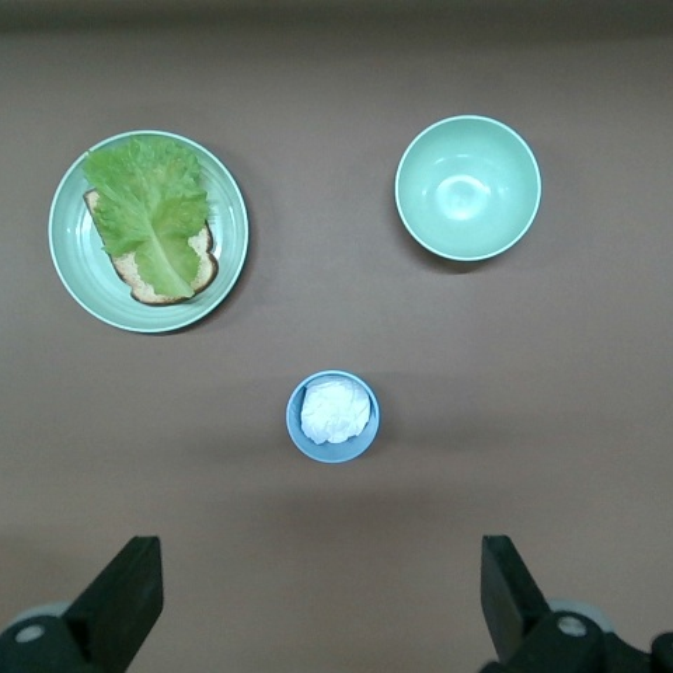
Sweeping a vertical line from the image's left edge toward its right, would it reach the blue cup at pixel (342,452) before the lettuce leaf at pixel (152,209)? no
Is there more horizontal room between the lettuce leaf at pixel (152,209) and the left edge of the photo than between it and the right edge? no
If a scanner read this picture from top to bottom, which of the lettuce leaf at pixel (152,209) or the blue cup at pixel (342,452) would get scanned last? the blue cup
